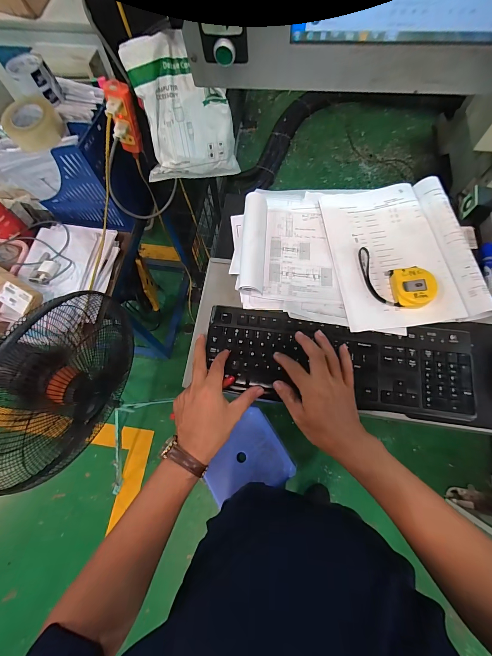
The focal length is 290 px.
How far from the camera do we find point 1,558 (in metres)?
1.448

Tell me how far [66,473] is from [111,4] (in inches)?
70.59

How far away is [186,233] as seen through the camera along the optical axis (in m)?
1.332

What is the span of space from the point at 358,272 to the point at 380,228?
0.122 m

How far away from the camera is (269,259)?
0.556m

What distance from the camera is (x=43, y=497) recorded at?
4.766 ft

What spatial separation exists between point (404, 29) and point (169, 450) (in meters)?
0.617

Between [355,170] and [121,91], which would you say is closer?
[121,91]

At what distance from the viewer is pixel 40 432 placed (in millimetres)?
572

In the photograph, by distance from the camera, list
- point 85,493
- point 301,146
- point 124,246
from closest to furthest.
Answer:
point 124,246 → point 85,493 → point 301,146

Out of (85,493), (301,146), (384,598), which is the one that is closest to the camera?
(384,598)

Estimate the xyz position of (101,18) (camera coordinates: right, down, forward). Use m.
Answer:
(-0.293, -0.628, 0.588)

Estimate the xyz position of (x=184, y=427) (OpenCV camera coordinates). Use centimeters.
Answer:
(-8.8, 14.3, 41.7)

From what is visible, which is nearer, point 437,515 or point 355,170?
point 437,515

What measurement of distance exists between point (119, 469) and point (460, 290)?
155.9cm

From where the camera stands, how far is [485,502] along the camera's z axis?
133.6 centimetres

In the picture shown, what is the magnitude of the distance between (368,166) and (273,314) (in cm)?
236.0

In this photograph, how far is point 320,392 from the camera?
40.0cm

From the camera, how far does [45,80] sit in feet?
2.459

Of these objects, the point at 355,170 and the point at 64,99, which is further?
the point at 355,170

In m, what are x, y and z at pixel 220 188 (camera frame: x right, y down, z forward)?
(-0.180, -0.992, 2.057)

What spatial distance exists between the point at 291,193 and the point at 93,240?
0.670m

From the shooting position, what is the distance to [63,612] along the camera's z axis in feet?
1.045
